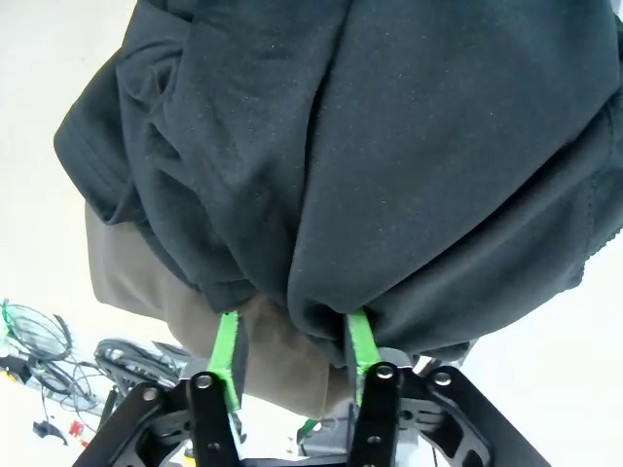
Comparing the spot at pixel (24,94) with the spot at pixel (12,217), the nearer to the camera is the spot at pixel (24,94).
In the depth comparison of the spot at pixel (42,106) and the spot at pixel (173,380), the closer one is the spot at pixel (42,106).
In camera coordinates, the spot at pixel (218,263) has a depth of 129 mm.
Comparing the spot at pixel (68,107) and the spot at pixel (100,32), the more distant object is the spot at pixel (68,107).
